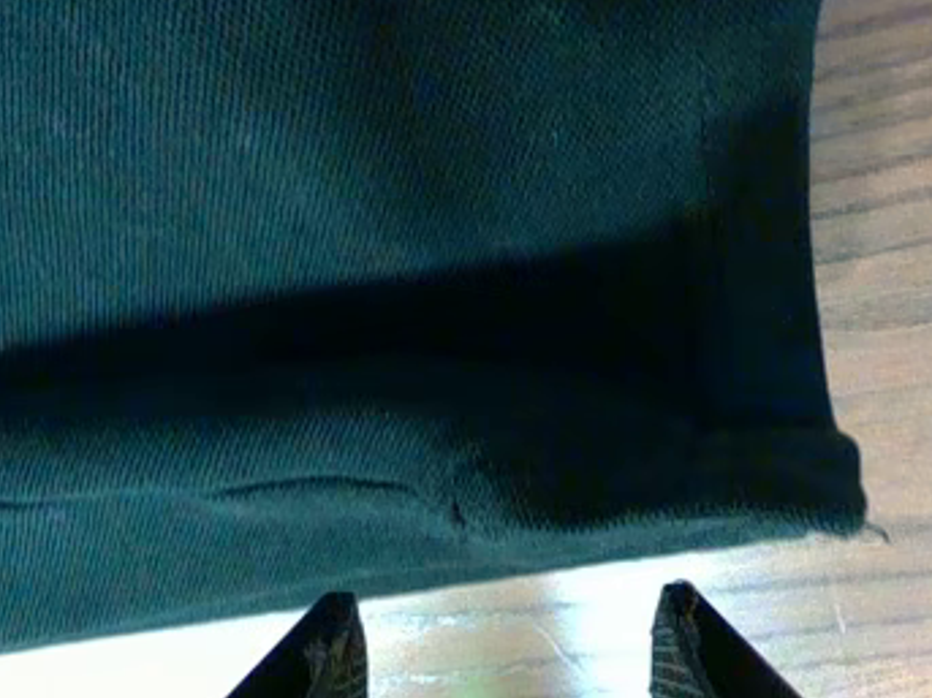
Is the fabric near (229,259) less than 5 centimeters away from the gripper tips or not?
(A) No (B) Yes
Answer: A
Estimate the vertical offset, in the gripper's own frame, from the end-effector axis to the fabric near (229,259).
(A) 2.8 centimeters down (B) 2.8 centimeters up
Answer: B
